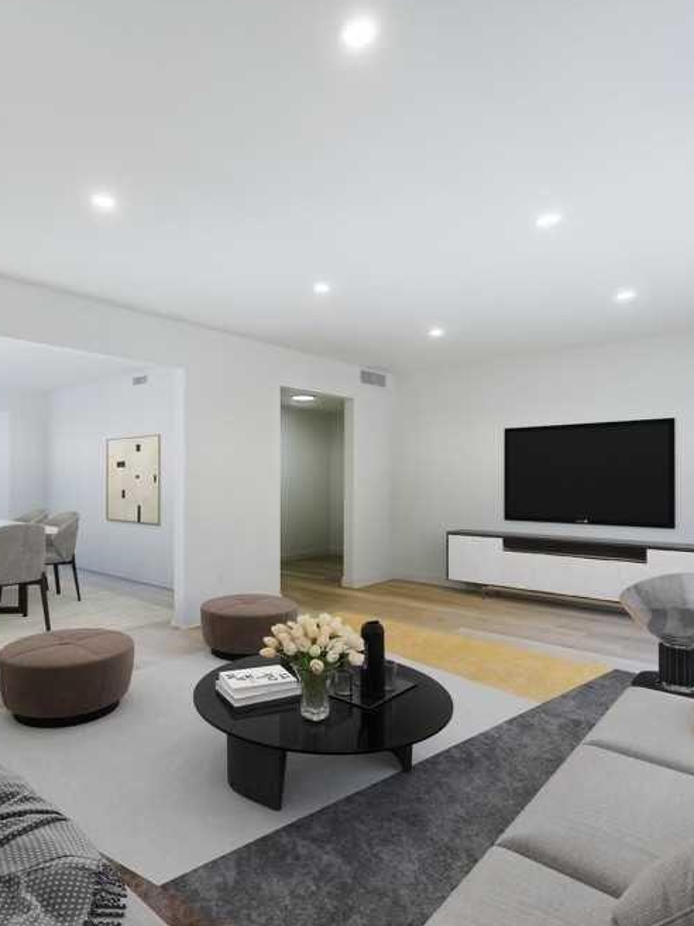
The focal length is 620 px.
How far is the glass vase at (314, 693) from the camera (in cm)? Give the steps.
Edge pixels: (313, 670), (313, 722)
Actual size: about 21.7 cm
Size in pixels = 722 - 670 = 52 px
Distance from the camera = focal length * actual size / size in pixels = 620 * 21.7 / 52 = 258.7 cm
